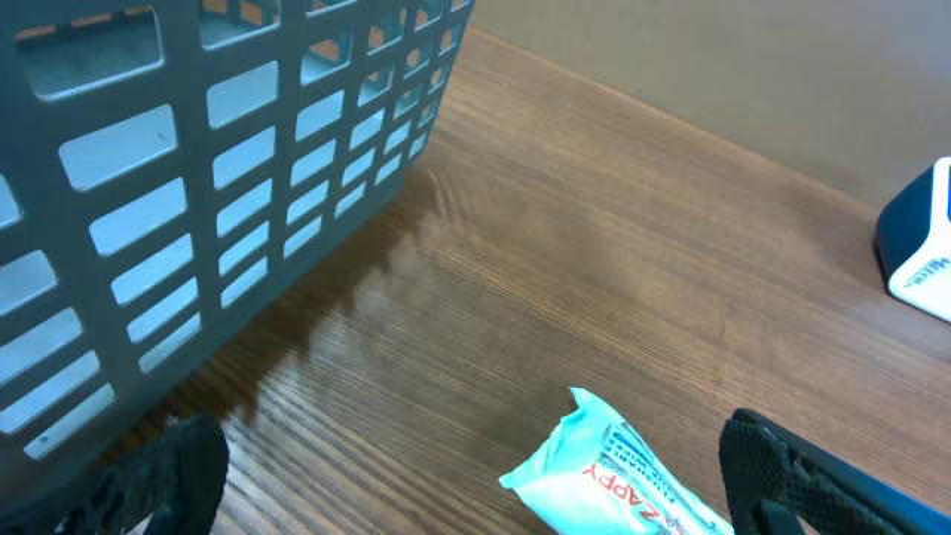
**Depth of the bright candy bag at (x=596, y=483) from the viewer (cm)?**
19.0

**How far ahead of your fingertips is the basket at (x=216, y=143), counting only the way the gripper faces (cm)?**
6.7

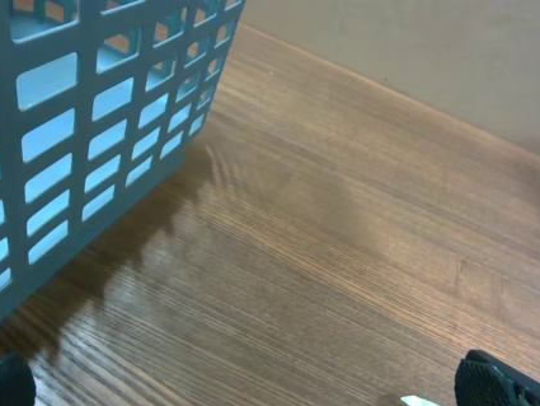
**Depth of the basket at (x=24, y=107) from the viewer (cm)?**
13.3

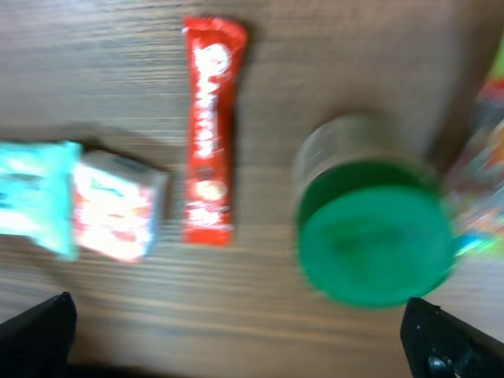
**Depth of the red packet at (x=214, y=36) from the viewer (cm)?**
17.2

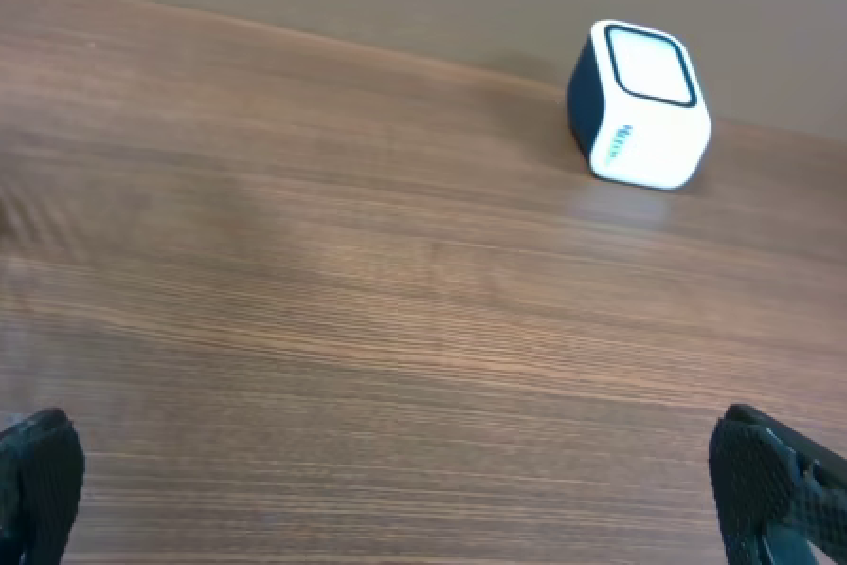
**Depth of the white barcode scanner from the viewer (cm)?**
45.9

